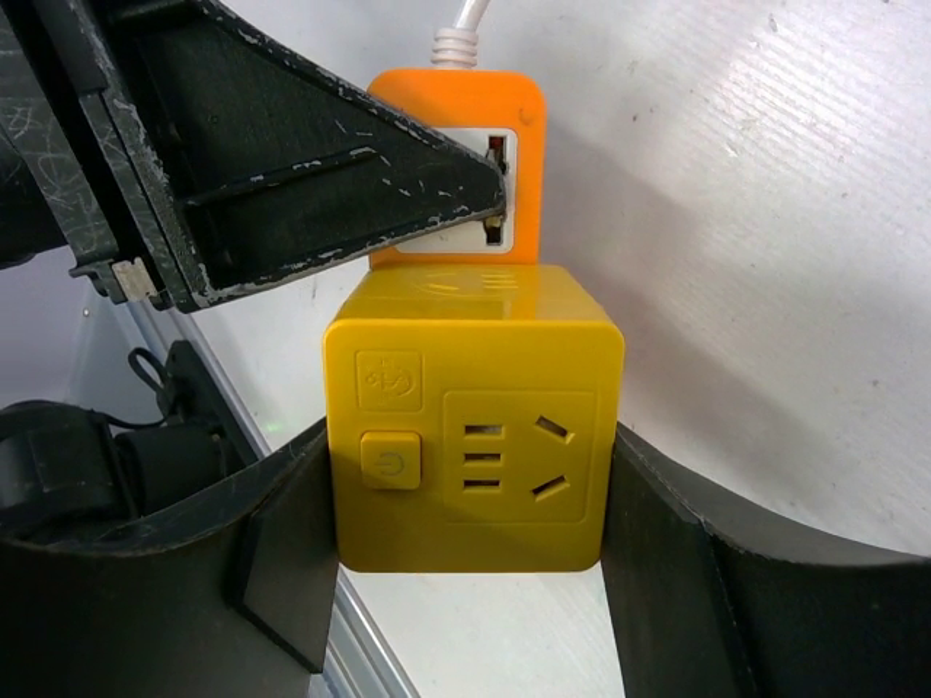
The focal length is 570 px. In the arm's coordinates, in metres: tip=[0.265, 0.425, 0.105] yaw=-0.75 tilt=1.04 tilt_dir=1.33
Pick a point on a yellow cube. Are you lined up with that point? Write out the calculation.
Yellow cube: at (473, 422)
Spot straight below the gripper: (625, 401)
Gap right in the picture: about 0.024 m (as if seen from straight overhead; perspective puts the point's pixel left of the landing spot)
Gap up in the picture: about 0.006 m (as if seen from straight overhead; perspective puts the point's pixel below the landing spot)
Picture right, in the arm's axes = (cos(yaw), sin(yaw)) = (cos(-0.75), sin(-0.75)) = (0.732, -0.682)
Picture up, in the arm's axes = (-sin(yaw), cos(yaw)) = (0.682, 0.732)
Move = gap right * picture right + gap up * picture up = 0.024 * (0.732, -0.682) + 0.006 * (0.682, 0.732) = (0.022, -0.012) m
New position = tip + move = (0.265, 0.425) + (0.022, -0.012) = (0.287, 0.413) m
Distance to move = sqrt(0.022^2 + (-0.012)^2) = 0.025 m
Lined up (within 0.02 m)? 0.025 >= 0.02, so no
